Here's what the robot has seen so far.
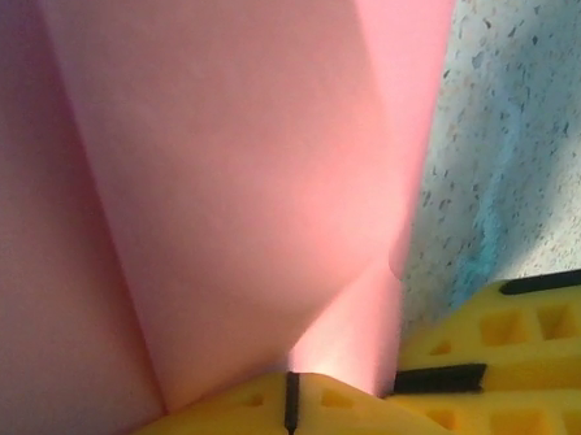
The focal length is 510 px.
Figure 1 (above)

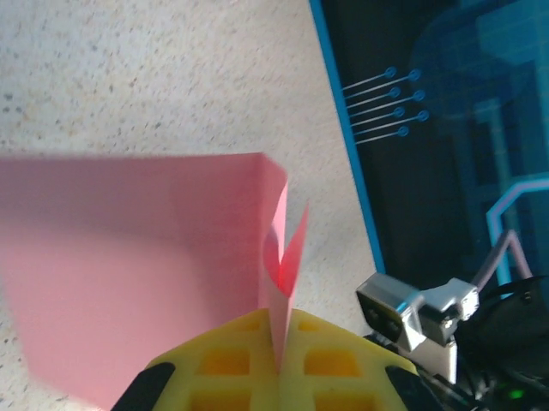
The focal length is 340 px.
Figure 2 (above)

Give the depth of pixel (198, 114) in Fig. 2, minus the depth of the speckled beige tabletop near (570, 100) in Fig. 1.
7.3 in.
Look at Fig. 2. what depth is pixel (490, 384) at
10.0 in.
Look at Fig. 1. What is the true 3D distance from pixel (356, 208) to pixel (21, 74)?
2.2 in.
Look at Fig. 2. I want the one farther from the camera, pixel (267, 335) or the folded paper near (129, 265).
The folded paper near (129, 265).
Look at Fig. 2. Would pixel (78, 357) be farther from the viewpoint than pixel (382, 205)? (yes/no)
No.
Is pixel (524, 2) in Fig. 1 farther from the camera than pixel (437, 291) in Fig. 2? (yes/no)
No.
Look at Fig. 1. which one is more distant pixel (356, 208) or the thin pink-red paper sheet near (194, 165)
Pixel (356, 208).
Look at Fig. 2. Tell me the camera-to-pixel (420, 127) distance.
24.2 in.
